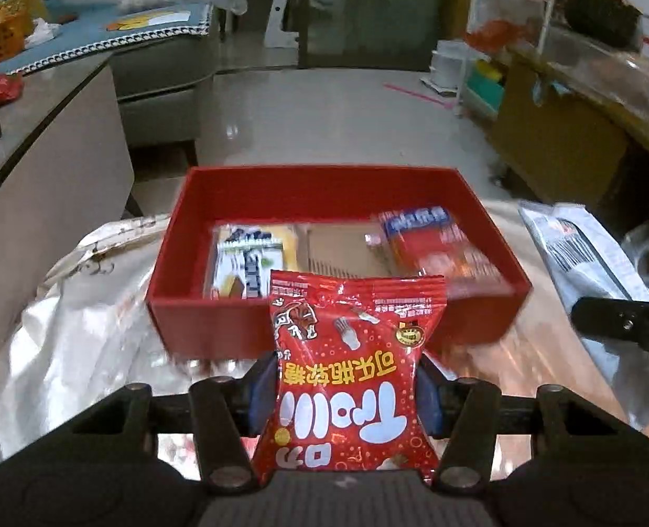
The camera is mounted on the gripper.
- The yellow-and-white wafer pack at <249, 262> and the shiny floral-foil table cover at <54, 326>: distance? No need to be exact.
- The distance is about 197 millimetres.
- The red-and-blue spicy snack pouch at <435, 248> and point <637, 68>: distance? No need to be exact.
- The distance is about 574 millimetres.
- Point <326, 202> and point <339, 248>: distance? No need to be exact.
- The distance is about 55 millimetres.
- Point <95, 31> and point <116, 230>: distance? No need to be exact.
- The distance is about 684 millimetres.
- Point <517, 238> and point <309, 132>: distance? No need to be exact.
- The distance is about 910 millimetres.
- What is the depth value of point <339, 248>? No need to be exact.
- I'd estimate 400 millimetres.
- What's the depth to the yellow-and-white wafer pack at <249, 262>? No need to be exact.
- About 321 millimetres from the camera.
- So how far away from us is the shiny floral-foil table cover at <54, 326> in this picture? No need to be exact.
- Estimated at 292 millimetres.
